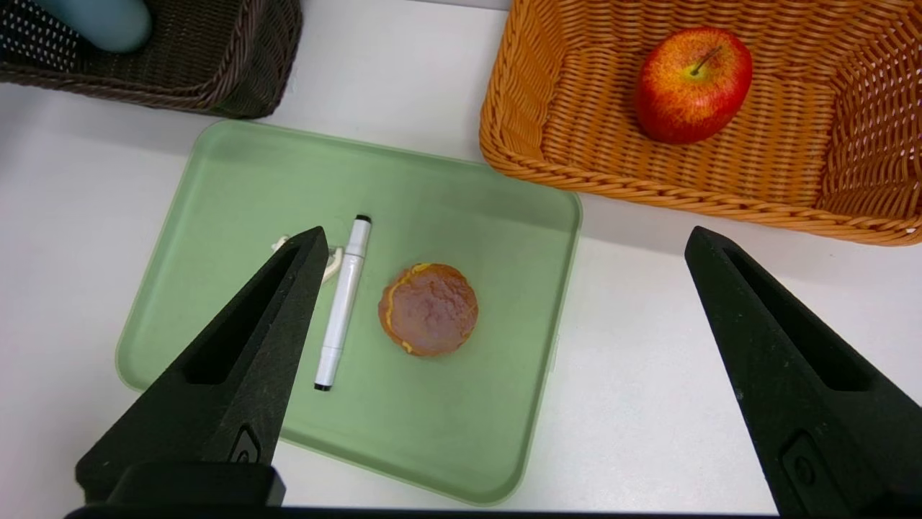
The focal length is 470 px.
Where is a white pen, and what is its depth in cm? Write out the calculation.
Position in the image: (354, 256)
Edge pixels: (322, 390), (363, 215)
Span in pixels = √((363 − 322)² + (390 − 215)²) = 180 px
True span ≈ 15.3 cm
Distance = focal length × true span ÷ span in pixels = 470 × 15.3 ÷ 180 = 40.0 cm
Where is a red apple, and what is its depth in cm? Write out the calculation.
Position in the image: (696, 71)
Edge pixels: (639, 75), (745, 95)
Span in pixels = √((745 − 639)² + (95 − 75)²) = 108 px
True span ≈ 7.3 cm
Distance = focal length × true span ÷ span in pixels = 470 × 7.3 ÷ 108 = 31.8 cm
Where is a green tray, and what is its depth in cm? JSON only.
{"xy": [423, 419], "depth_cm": 38.1}
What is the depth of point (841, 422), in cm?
6.5
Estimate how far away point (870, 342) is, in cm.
34.8
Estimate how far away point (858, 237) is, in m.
0.284
